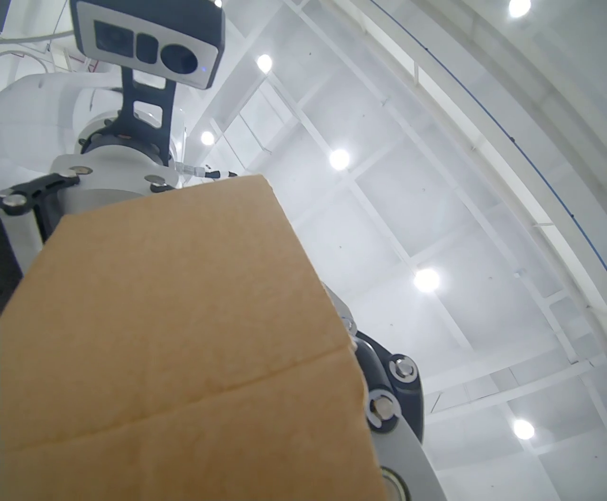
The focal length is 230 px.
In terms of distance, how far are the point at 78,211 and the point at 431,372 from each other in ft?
23.23

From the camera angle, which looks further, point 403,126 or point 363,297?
point 363,297

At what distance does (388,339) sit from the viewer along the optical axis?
5.89 metres

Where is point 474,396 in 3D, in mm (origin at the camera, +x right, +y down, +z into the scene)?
(4179, 3262, 4984)

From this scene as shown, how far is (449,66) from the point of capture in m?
3.79

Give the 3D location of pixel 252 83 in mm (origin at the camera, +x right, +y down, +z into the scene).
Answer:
(-1119, -4485, 5719)

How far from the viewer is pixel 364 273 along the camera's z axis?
5.89m

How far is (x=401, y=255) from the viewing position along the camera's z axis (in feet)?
17.27

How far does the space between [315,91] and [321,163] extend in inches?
63.82

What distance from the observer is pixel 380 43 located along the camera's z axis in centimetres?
427.5

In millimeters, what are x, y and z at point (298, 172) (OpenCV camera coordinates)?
(65, -2175, 5882)

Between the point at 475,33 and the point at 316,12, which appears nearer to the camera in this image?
the point at 475,33

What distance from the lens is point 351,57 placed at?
4626mm

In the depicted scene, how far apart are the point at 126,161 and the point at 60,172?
39mm

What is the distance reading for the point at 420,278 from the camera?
5.19 meters

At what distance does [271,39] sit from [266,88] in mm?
1080

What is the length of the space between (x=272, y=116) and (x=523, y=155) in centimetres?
525.5

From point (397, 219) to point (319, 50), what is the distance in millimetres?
4234

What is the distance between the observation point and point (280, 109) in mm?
5580

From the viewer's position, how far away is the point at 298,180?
5.93m

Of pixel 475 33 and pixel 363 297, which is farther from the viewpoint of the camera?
pixel 363 297
